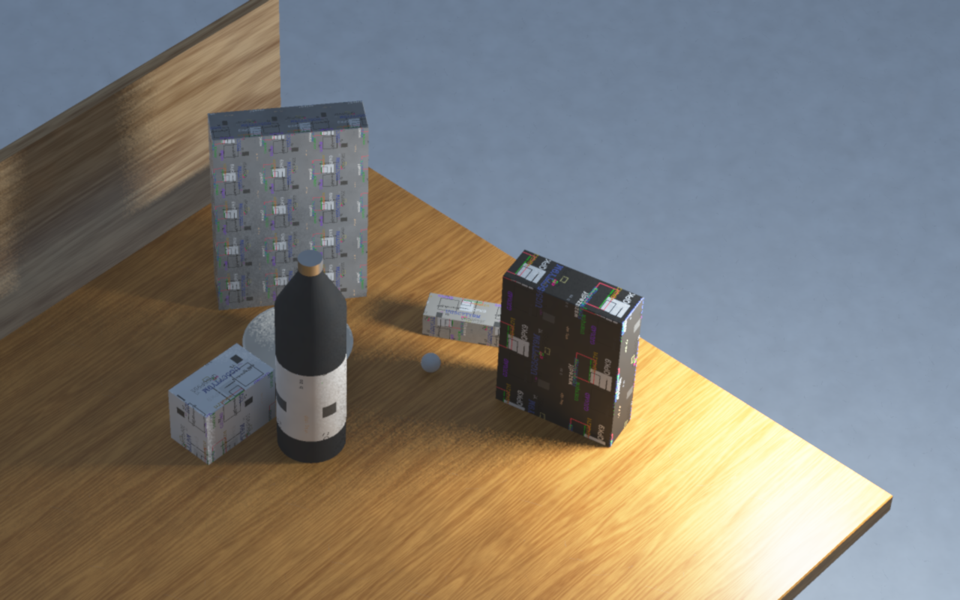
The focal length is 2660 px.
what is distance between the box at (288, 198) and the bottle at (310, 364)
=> 0.3 meters
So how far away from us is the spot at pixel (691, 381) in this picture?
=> 3.5 meters
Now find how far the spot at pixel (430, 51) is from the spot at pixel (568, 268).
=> 1.8 meters
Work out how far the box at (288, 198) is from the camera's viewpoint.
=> 3.4 meters
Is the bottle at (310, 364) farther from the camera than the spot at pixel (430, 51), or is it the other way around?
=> the spot at pixel (430, 51)
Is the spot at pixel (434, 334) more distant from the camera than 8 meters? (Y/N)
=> N
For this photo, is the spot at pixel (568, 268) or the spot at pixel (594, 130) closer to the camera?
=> the spot at pixel (568, 268)
